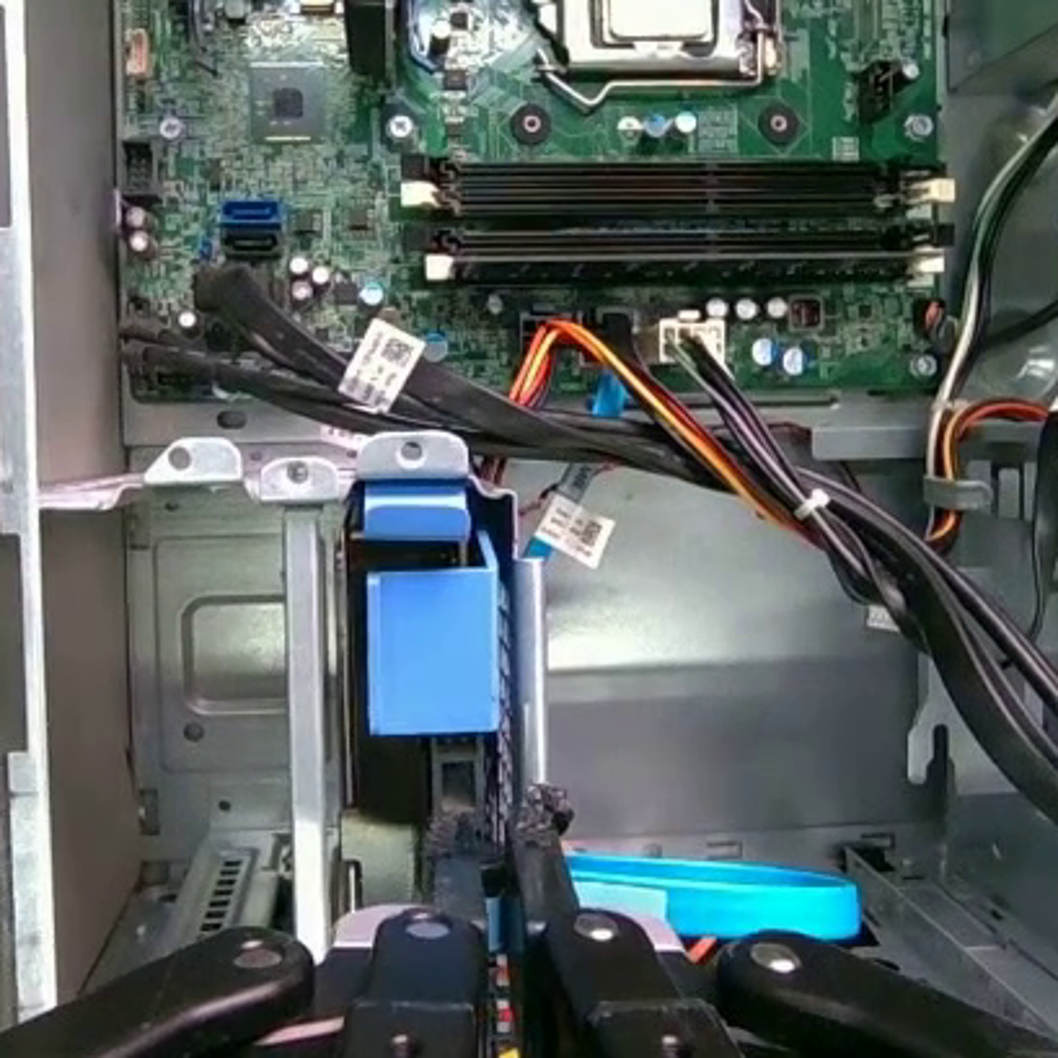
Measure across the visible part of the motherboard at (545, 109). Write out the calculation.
True size: about 24.4 cm
Opposite edges: (120, 109), (937, 109)
Apparent size = 937 - 120 = 817 px
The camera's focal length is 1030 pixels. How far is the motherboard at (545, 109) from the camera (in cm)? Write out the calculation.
Depth = focal length * true size / apparent size = 1030 * 24.4 / 817 = 30.8 cm
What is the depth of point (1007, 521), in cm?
27.5
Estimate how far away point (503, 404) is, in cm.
23.2
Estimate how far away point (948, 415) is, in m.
0.294
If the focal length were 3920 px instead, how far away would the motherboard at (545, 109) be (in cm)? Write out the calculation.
Depth = focal length * true size / apparent size = 3920 * 24.4 / 817 = 117.1 cm
